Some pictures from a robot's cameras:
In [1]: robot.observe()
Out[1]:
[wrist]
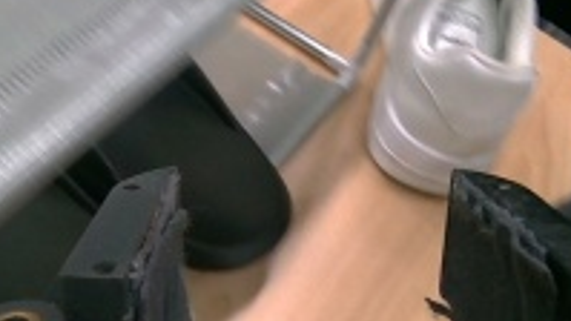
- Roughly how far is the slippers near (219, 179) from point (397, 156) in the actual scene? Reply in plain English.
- The slippers near (219, 179) and point (397, 156) sit about 0.122 metres from each other.
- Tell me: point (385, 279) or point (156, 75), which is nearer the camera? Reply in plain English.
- Between point (385, 279) and point (156, 75), the one closer to the camera is point (156, 75).
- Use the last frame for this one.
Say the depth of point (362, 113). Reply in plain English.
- Point (362, 113) lies at roughly 0.445 metres from the camera.
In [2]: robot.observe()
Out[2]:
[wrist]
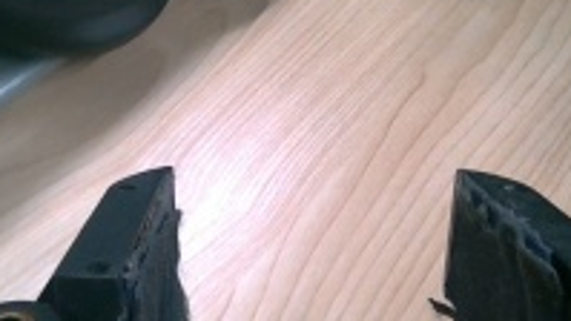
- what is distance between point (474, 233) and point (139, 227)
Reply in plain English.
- The distance from point (474, 233) to point (139, 227) is 0.052 metres.
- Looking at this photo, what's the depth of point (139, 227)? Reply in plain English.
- Point (139, 227) lies at roughly 0.085 metres from the camera.
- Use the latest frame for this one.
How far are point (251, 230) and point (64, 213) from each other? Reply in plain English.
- distance from point (251, 230) to point (64, 213) is roughly 0.070 metres
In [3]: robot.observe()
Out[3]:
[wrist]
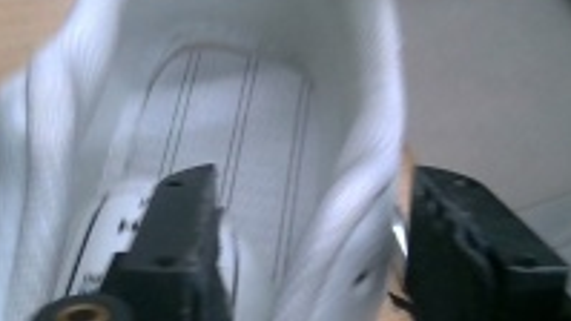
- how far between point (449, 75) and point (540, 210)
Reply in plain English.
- The distance from point (449, 75) to point (540, 210) is 0.064 metres.
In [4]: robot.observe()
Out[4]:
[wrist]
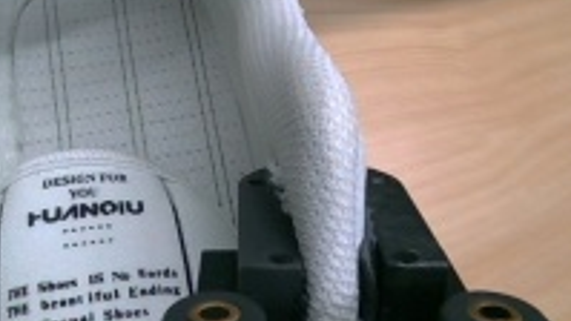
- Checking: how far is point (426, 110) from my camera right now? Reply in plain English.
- In camera coordinates, point (426, 110) has a depth of 0.299 metres.
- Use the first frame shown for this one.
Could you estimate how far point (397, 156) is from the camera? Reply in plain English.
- Seen from the camera, point (397, 156) lies at a depth of 0.395 metres.
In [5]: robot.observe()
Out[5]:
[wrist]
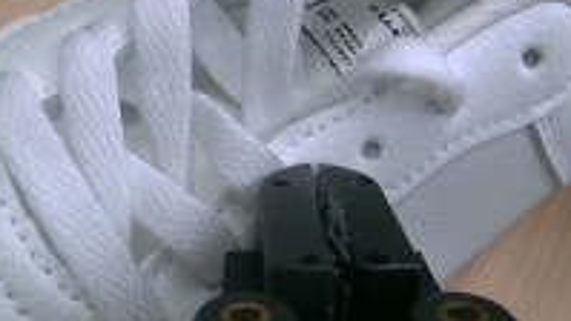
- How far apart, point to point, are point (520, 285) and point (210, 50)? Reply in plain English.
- Point (520, 285) and point (210, 50) sit about 0.138 metres from each other.
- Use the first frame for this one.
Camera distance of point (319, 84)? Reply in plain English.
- Seen from the camera, point (319, 84) lies at a depth of 0.446 metres.
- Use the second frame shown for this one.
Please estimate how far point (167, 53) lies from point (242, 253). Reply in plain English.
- The distance from point (167, 53) to point (242, 253) is 0.101 metres.
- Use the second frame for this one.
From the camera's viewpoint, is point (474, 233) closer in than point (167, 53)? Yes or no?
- yes
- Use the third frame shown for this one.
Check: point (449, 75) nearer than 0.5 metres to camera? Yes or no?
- yes
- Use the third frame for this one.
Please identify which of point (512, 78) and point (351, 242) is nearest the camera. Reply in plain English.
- For point (512, 78) versus point (351, 242), closer to the camera is point (351, 242).
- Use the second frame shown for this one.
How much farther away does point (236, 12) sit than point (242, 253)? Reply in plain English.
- The depth of point (236, 12) exceeds that of point (242, 253) by 0.072 metres.
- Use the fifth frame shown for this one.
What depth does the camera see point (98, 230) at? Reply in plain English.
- Point (98, 230) has a depth from the camera of 0.117 metres.
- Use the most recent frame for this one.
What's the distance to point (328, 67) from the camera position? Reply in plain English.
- The camera sees point (328, 67) at a depth of 0.133 metres.
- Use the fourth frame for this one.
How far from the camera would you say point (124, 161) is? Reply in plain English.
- The distance from the camera to point (124, 161) is 0.132 metres.
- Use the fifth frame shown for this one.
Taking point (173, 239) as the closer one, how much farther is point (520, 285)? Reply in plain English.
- From the camera, point (520, 285) is more distant than point (173, 239) by 0.088 metres.
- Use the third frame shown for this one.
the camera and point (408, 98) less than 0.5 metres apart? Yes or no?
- yes
